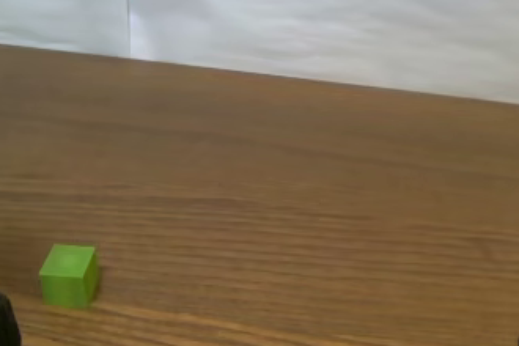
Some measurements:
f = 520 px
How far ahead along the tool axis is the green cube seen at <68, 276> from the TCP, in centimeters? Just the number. 16.2
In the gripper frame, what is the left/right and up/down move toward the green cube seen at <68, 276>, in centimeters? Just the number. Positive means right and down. (-12.1, 12.8)
